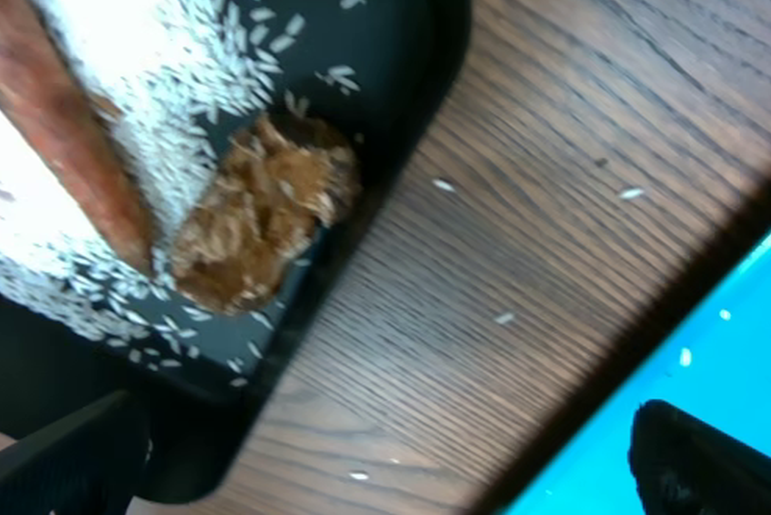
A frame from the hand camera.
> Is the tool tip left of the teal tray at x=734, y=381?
yes
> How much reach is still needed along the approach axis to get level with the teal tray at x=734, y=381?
Around 0.06 metres to go.
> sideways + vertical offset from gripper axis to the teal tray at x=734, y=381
Move the gripper 0.12 metres right and 0.04 metres down.
